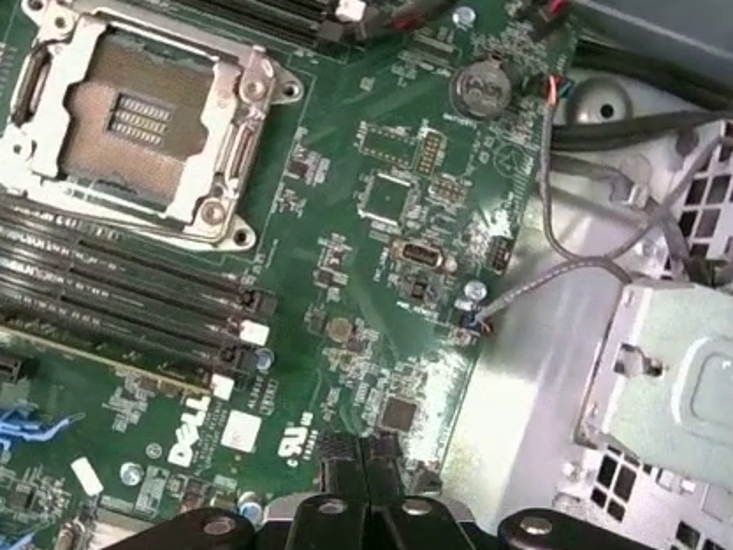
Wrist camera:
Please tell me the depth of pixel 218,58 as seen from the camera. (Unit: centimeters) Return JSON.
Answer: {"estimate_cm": 24.0}
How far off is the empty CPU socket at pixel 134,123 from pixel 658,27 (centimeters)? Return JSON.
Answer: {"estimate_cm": 19.7}
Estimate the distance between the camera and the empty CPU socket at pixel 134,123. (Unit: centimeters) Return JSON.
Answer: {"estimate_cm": 24.0}
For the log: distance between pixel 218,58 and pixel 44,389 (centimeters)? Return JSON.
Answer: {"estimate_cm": 13.3}
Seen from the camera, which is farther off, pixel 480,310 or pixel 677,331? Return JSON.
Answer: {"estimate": "pixel 480,310"}
